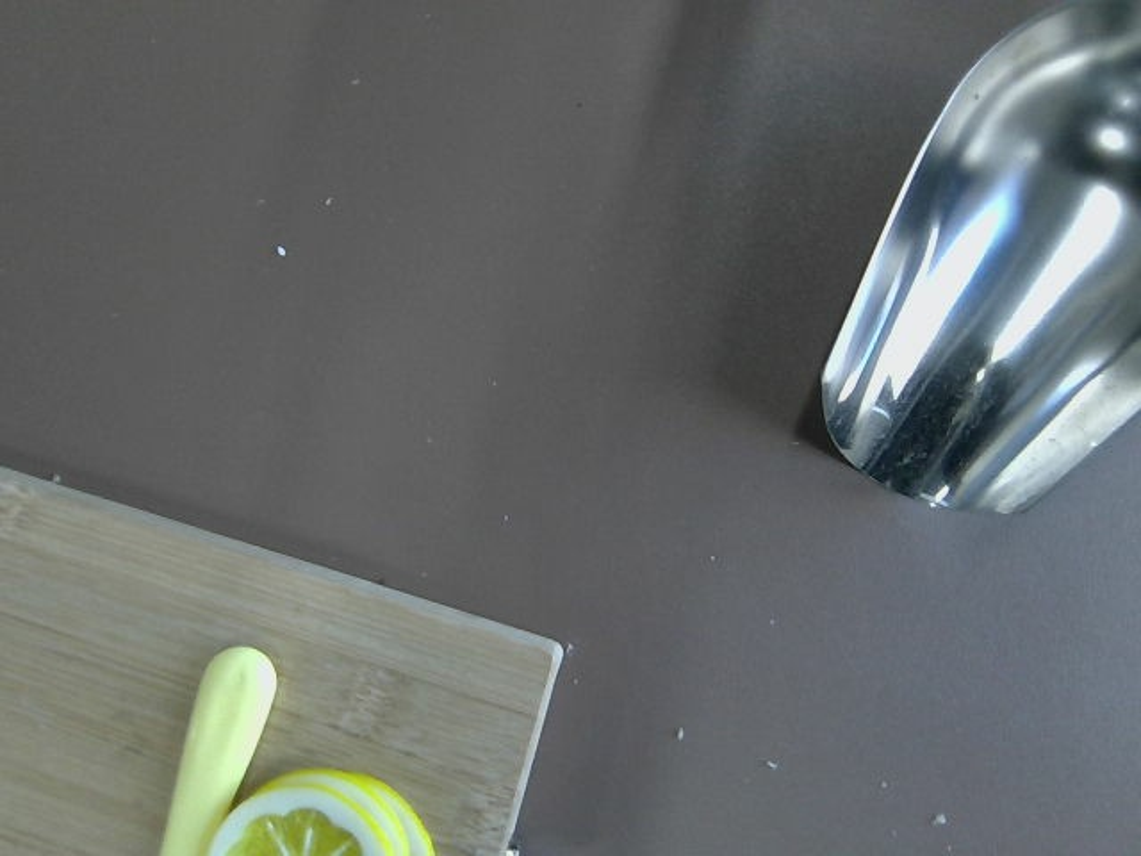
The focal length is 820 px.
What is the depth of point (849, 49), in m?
0.267
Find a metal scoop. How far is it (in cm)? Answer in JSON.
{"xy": [985, 364], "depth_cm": 23.4}
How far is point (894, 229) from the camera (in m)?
0.232
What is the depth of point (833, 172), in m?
0.265
